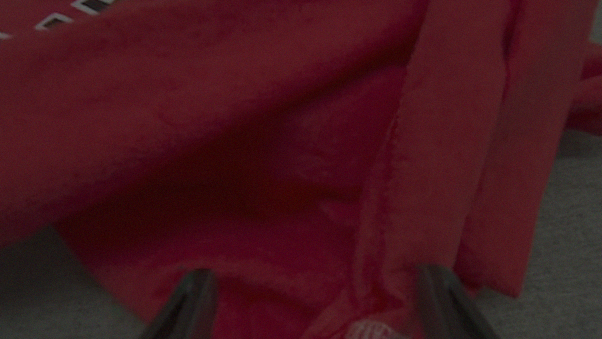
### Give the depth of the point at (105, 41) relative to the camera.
11.7 centimeters.

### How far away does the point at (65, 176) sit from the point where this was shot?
11.2 centimeters.

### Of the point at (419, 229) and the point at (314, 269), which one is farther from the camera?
The point at (314, 269).

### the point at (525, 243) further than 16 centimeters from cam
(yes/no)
No.

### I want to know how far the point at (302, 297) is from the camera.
11.9 centimeters.

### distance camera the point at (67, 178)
11.2 centimeters.

